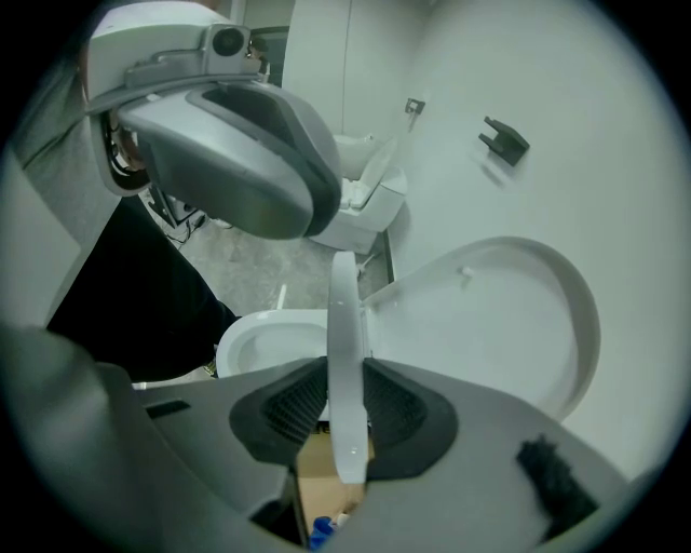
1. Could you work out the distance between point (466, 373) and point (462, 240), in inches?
About 20.5 inches, straight-line.
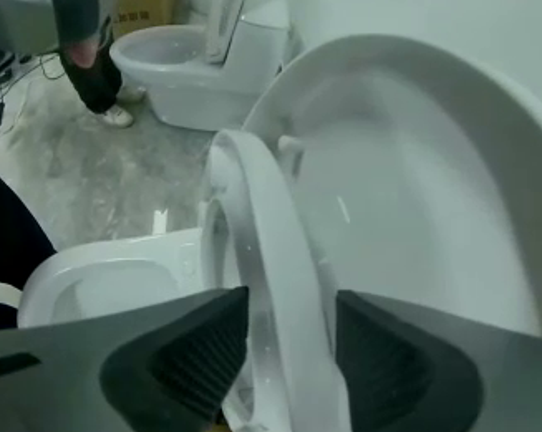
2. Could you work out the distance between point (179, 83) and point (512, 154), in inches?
About 40.6 inches, straight-line.
